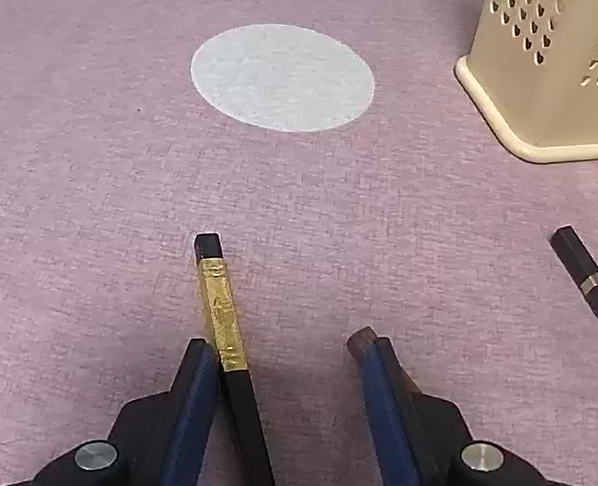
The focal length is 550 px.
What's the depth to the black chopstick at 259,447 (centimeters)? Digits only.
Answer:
11.9
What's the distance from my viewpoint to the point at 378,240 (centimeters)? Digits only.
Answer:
16.1
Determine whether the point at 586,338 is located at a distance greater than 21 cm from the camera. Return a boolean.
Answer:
false
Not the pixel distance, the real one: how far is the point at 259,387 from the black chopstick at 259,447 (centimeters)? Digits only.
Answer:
1.6
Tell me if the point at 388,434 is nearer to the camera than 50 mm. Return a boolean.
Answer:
false
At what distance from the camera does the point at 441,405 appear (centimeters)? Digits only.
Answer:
9.8
